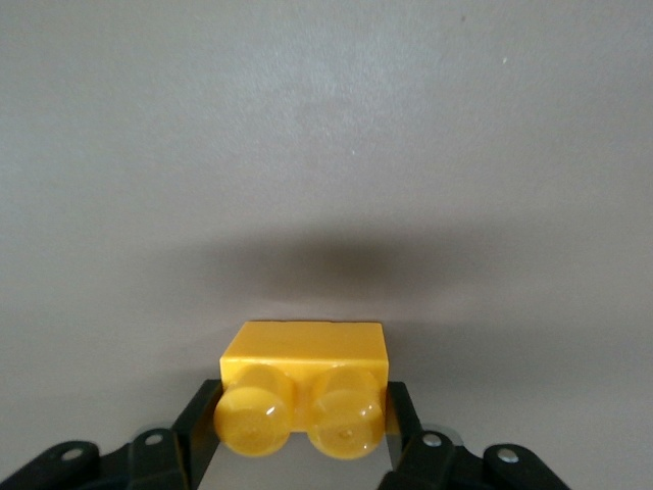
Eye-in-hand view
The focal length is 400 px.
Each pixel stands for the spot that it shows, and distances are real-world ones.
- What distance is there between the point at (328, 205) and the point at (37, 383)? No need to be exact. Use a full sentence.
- Between the point at (328, 205) and the point at (37, 383), the distance is 167 mm.
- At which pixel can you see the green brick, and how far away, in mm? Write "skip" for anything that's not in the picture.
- skip
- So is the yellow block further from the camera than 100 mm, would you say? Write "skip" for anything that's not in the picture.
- Yes
